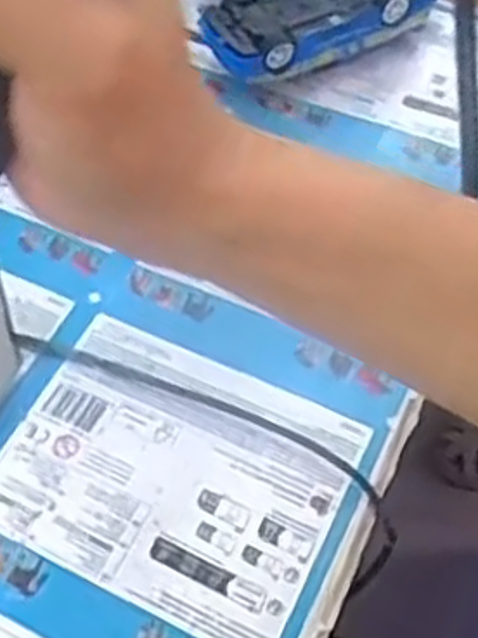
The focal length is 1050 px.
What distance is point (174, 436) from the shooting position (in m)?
0.447

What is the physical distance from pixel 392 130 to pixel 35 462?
0.255 meters

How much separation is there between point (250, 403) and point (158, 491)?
0.054m

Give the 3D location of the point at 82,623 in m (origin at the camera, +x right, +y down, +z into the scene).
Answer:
(-0.058, 0.111, 0.401)

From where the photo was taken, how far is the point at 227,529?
0.423 metres

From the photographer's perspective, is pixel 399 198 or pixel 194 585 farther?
pixel 194 585

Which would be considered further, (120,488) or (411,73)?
(411,73)

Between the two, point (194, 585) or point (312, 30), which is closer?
point (194, 585)

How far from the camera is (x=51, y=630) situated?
15.72 inches

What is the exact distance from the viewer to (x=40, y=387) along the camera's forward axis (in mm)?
460

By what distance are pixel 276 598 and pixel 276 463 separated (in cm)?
5.6

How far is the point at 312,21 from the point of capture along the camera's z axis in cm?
55.1

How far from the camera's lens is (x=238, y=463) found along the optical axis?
17.34 inches

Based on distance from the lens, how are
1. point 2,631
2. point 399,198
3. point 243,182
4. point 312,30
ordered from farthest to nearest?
1. point 312,30
2. point 2,631
3. point 399,198
4. point 243,182

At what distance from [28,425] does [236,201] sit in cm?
21.2

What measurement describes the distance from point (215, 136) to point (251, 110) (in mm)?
302

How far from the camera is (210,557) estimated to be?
0.417 metres

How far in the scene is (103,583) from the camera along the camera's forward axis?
0.411 m

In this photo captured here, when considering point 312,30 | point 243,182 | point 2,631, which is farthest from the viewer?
point 312,30

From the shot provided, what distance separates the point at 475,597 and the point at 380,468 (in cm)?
75.7

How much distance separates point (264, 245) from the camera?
0.939ft

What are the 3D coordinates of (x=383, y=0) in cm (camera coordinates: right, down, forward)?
(7.9, -17.3, 56.1)

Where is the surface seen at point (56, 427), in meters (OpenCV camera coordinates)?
(-0.078, 0.045, 0.450)
